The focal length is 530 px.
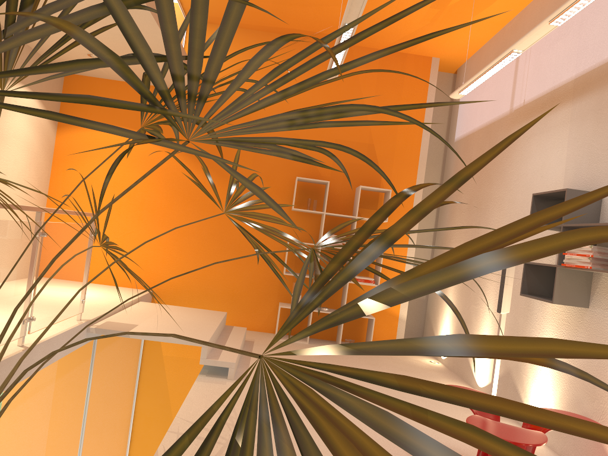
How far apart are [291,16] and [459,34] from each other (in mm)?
1967

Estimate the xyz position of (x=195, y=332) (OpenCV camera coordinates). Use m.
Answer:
(-0.98, 0.94, 4.77)

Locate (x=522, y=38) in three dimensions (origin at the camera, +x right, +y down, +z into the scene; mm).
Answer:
(1495, -1300, 3609)

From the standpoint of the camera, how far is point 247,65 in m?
0.90

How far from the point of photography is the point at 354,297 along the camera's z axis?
269 inches

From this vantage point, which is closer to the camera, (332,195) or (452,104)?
(452,104)

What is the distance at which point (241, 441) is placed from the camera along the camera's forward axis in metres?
0.67

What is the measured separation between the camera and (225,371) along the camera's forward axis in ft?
15.4

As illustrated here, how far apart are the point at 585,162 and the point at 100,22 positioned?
13.8ft

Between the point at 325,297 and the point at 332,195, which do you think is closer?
the point at 325,297

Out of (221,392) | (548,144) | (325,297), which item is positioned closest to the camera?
(325,297)

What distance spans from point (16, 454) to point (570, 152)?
451 cm

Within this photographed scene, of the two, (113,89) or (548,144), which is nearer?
(548,144)

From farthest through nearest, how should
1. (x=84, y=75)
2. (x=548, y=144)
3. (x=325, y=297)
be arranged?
(x=84, y=75) → (x=548, y=144) → (x=325, y=297)

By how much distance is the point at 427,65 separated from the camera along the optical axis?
272 inches

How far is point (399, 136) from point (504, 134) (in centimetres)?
174

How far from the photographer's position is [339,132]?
6850mm

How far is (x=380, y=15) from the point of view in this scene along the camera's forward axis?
232 inches

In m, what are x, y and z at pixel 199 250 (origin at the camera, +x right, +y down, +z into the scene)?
(-1.33, 0.29, 6.74)

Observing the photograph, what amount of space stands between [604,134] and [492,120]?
2.14m

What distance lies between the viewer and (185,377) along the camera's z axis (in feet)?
22.0

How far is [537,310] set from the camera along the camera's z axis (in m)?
4.25

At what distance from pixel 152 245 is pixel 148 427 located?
2.31m
